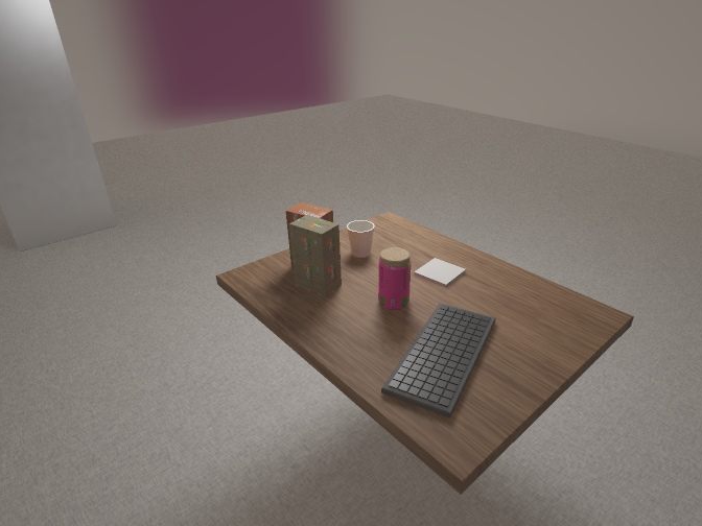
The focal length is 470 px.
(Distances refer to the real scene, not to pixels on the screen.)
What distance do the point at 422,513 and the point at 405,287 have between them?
0.738 meters

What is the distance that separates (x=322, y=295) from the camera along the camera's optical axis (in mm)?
1116

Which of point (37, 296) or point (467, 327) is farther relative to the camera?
point (37, 296)

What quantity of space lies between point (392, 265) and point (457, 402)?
0.323 meters

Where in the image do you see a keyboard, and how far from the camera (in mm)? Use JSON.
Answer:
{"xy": [440, 360], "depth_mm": 884}

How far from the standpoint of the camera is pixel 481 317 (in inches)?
39.25

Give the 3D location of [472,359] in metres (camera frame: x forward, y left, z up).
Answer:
(0.887, -0.235, -0.186)

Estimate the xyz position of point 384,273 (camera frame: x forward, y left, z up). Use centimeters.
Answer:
(101.7, -7.5, -2.4)

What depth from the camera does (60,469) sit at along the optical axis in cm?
153.1

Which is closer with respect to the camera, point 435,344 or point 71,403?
point 435,344

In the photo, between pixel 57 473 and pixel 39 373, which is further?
pixel 39 373

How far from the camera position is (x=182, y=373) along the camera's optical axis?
1890 millimetres

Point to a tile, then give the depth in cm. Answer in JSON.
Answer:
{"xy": [440, 272], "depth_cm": 118.0}

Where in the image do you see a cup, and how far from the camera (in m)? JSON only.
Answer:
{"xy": [360, 239], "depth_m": 1.242}

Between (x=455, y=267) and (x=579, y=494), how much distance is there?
812 millimetres

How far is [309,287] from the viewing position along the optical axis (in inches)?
44.52

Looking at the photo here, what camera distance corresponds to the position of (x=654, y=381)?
5.719ft

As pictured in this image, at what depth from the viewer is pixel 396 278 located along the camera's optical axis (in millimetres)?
1012

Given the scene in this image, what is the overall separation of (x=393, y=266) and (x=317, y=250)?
0.180 metres

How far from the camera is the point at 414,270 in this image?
1210mm

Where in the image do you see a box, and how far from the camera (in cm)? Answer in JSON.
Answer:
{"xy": [316, 255], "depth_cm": 106.9}
